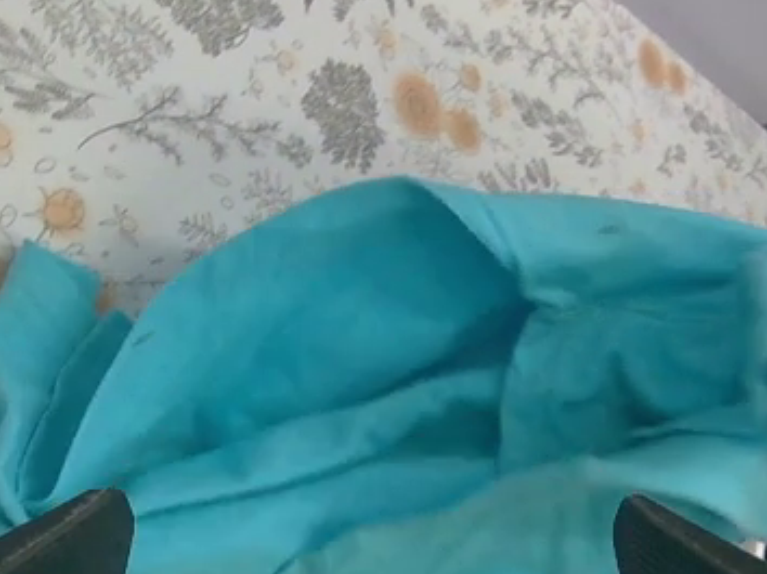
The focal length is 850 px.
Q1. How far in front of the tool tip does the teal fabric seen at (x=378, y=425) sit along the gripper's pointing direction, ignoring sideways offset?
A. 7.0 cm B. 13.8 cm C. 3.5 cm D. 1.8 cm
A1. B.

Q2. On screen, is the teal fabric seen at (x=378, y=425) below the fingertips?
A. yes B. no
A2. B.

